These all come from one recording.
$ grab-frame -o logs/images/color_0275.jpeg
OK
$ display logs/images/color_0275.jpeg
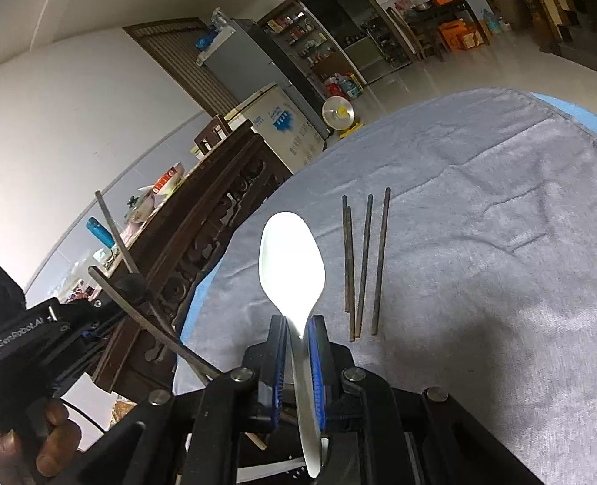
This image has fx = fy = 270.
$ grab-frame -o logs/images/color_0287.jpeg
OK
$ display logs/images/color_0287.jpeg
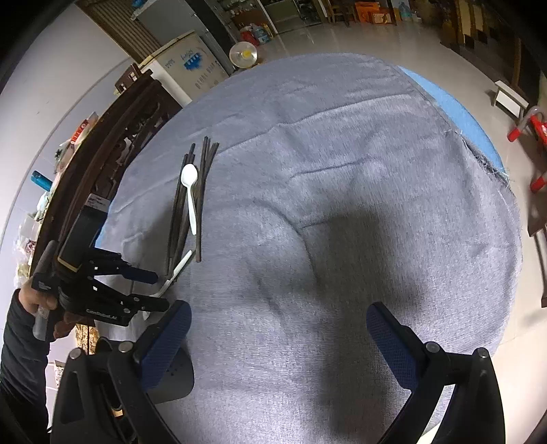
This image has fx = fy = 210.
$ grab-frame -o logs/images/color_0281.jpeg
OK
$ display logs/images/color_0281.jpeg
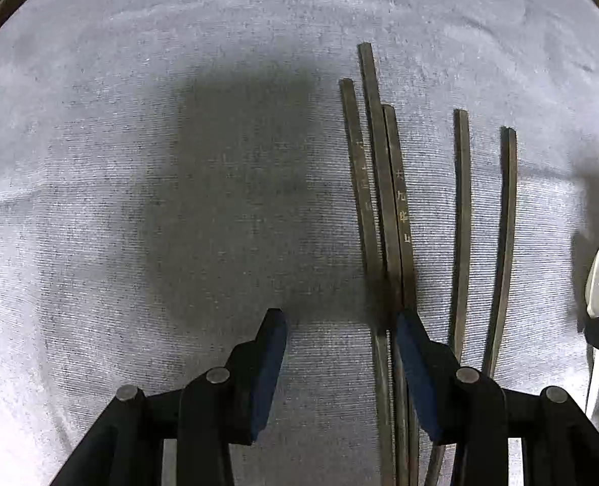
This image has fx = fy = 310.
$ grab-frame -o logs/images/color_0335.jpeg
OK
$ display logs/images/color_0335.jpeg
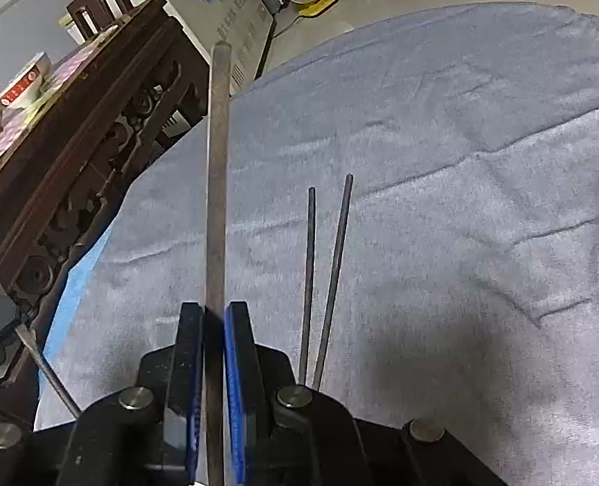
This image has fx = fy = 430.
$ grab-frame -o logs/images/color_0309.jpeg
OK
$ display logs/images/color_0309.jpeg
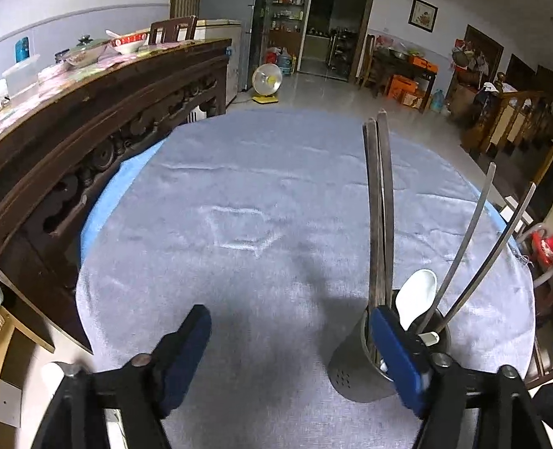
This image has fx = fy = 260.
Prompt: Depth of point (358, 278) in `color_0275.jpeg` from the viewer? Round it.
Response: Approximately 0.3 m.

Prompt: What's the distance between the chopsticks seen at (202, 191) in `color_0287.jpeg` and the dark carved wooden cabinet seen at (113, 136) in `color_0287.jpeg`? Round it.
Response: ~0.6 m

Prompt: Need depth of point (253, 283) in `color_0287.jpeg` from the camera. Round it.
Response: Approximately 0.2 m.

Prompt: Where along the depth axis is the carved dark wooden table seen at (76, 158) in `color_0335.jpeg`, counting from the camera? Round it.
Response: 0.6 m or so.

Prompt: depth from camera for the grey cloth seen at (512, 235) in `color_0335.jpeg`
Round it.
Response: Estimated at 0.3 m.

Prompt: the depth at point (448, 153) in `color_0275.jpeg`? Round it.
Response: It's roughly 0.4 m from the lens.

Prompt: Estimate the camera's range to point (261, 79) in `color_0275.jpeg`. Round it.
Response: 2.5 m, roughly.

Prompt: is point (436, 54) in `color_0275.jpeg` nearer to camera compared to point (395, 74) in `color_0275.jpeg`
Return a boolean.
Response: True

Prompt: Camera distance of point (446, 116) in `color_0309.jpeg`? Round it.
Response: Looks like 3.6 m.

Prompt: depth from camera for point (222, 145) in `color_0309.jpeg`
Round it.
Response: Maybe 0.5 m.

